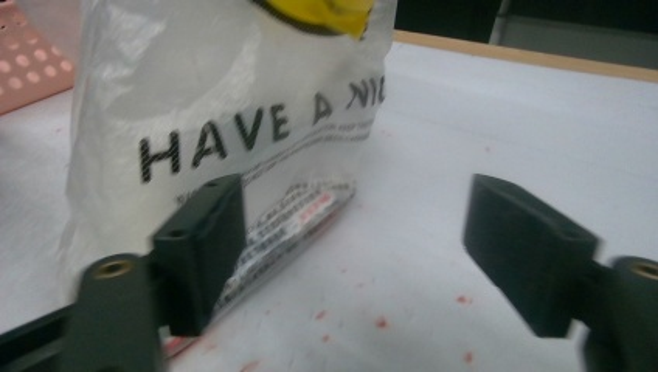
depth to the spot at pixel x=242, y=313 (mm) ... 154
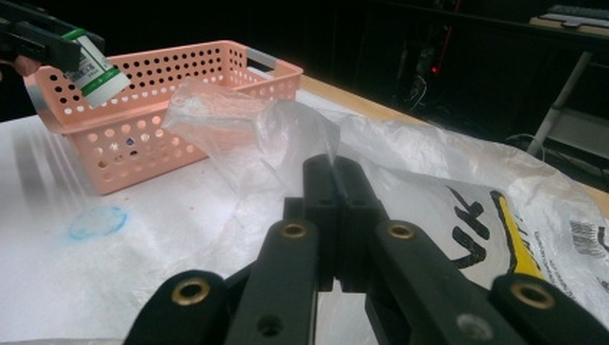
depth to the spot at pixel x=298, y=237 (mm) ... 71
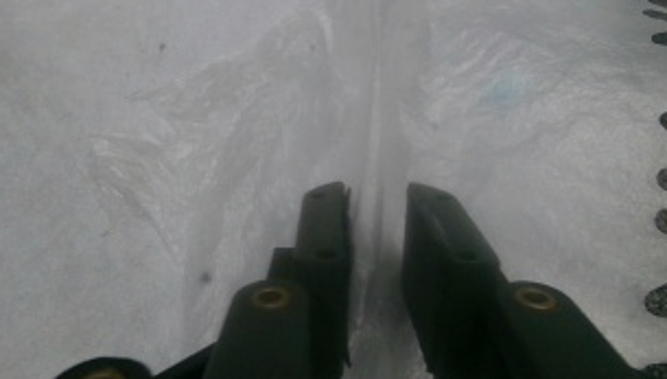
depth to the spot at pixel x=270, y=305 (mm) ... 67
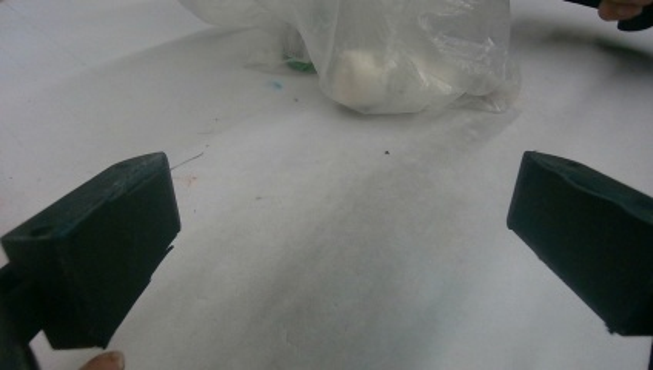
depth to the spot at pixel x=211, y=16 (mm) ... 270
